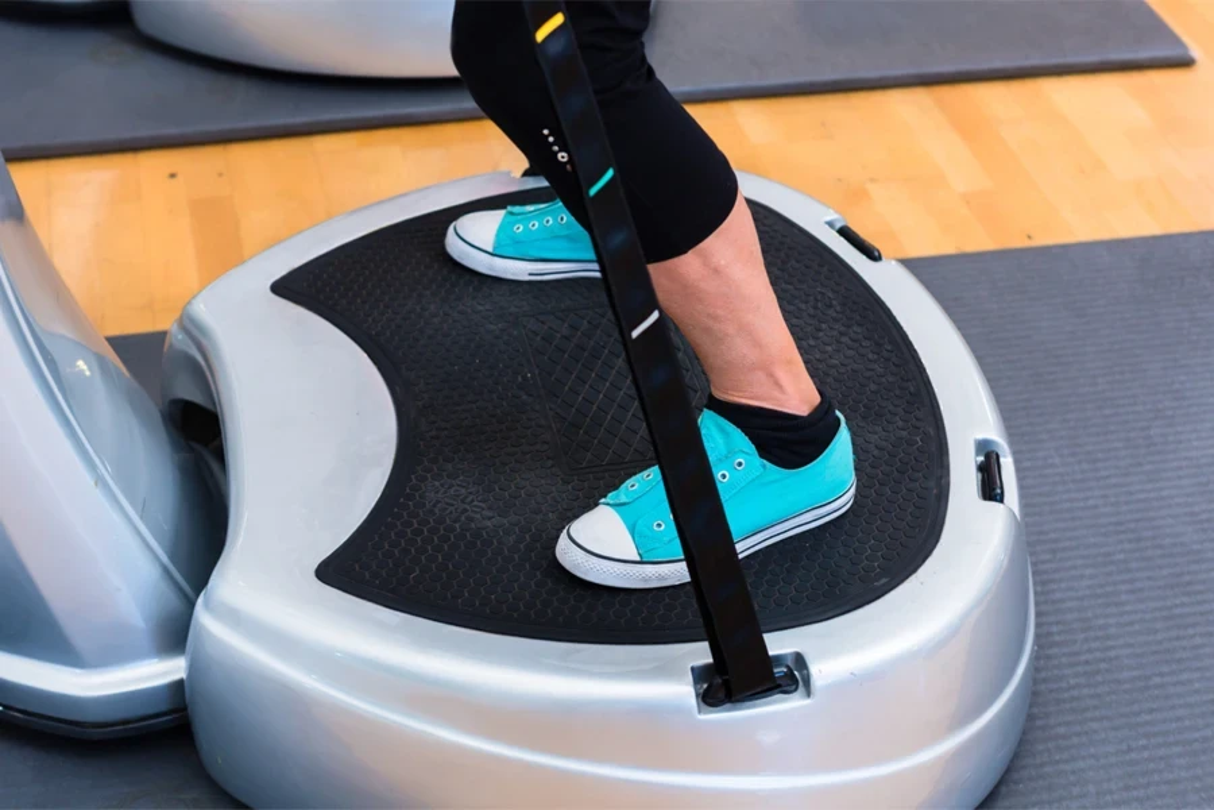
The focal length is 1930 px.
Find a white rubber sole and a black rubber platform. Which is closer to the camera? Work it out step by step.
White rubber sole: at (677, 567), depth ≈ 153.1 cm
Black rubber platform: at (582, 431), depth ≈ 168.8 cm
Comparison: 153.1 < 168.8
Answer: white rubber sole
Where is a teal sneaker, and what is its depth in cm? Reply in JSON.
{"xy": [745, 497], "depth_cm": 154.1}
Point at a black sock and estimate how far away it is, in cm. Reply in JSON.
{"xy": [783, 431], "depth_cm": 153.3}
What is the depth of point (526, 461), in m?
1.653
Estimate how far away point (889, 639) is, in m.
1.481
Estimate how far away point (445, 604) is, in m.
1.509
